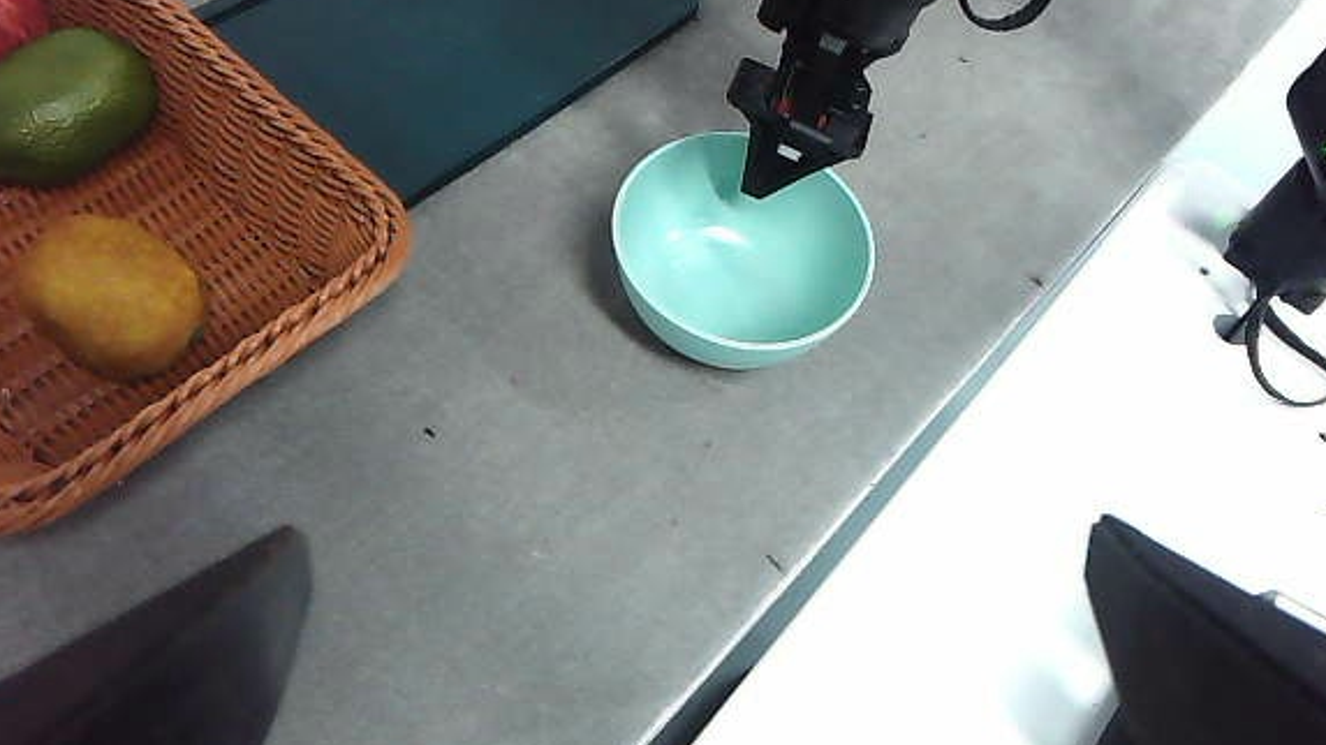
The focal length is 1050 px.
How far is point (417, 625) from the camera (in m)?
0.41
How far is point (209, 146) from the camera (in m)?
0.48
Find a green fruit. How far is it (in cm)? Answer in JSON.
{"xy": [59, 102], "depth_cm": 44.1}
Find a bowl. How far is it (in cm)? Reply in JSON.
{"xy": [743, 262], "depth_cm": 51.8}
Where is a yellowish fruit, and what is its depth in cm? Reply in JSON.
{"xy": [107, 294], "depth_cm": 40.1}
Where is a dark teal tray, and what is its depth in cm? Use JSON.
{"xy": [443, 5], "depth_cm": 58.1}
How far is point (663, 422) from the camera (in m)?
0.47
